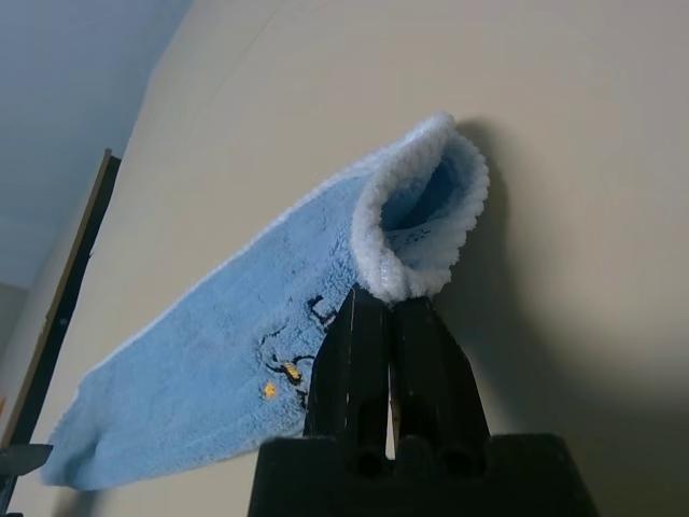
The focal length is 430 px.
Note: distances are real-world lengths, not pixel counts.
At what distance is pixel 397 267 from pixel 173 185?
45.9 cm

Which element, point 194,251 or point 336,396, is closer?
point 336,396

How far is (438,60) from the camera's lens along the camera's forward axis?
7.20 inches

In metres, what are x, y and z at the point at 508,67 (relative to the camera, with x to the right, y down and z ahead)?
(0.060, -0.067, 0.149)

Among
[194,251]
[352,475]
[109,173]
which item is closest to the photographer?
[352,475]

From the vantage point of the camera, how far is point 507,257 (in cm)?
12.5

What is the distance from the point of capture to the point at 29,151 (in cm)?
153.2

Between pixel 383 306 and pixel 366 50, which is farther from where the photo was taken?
pixel 366 50

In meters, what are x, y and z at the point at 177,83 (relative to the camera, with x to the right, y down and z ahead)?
(-0.306, -0.329, 0.807)

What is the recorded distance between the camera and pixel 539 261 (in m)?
0.12

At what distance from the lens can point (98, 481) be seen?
32.0 cm

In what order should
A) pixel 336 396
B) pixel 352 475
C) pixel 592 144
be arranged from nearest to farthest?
1. pixel 352 475
2. pixel 336 396
3. pixel 592 144

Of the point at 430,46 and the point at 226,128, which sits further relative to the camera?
the point at 226,128

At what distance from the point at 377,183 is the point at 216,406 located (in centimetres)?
14.8

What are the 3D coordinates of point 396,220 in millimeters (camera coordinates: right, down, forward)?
(20, -12, 144)

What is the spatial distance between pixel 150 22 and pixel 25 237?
105.5 cm

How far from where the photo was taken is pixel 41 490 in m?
0.49

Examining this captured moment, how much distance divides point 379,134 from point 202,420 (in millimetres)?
170

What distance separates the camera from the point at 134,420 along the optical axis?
29.5 cm

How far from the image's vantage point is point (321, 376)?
91mm

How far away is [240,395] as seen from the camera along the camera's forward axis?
198mm

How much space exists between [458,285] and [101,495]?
0.34 meters

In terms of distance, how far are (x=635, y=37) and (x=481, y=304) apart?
3.34 inches
